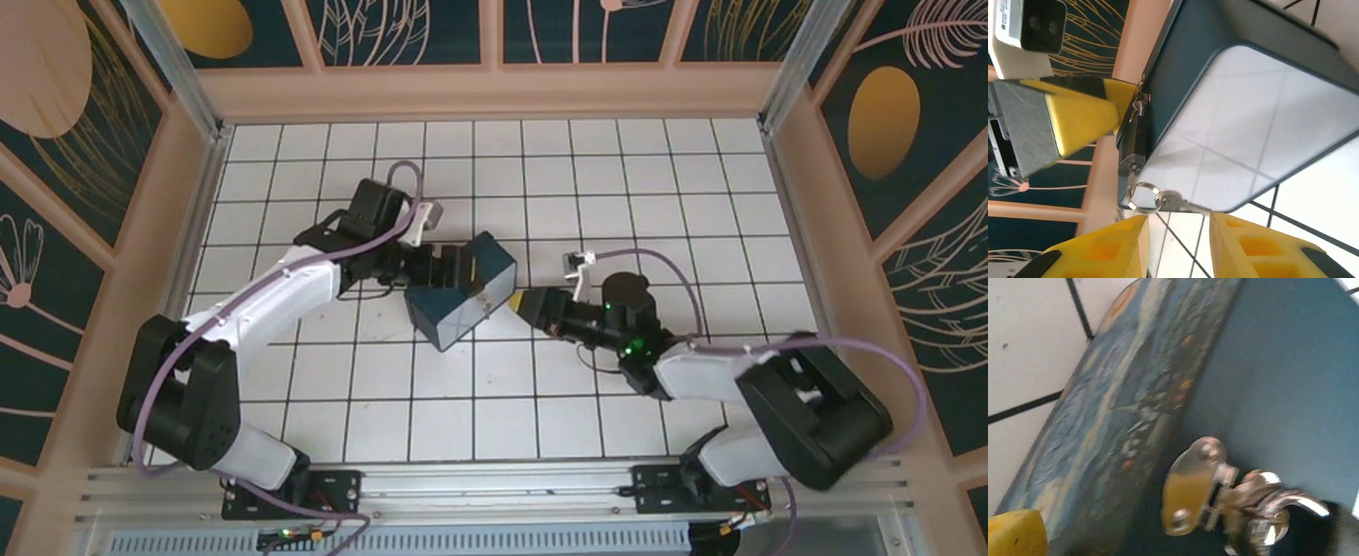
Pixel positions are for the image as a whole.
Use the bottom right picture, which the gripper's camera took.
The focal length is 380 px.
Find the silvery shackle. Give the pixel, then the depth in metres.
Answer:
(1254, 508), 0.093 metres

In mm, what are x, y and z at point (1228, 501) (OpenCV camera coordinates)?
(14, 21, 94)

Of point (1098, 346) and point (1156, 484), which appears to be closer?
point (1156, 484)

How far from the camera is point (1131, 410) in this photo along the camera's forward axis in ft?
0.374

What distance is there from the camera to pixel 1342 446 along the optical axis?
115 millimetres

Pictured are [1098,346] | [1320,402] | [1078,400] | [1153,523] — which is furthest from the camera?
[1098,346]

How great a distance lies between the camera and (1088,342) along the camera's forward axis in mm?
204

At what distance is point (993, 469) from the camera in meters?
0.185

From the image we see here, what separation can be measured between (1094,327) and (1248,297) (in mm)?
126

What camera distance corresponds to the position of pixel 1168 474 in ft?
0.288

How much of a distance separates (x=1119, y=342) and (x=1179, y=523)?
9.4 centimetres

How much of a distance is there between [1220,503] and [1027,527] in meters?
0.045

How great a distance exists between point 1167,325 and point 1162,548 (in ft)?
0.230

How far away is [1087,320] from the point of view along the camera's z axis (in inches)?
8.00

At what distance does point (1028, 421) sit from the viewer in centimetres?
19.1

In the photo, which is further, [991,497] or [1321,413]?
[991,497]

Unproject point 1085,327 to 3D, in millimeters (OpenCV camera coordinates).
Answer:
(-47, -48, 203)

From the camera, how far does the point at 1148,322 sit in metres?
0.143
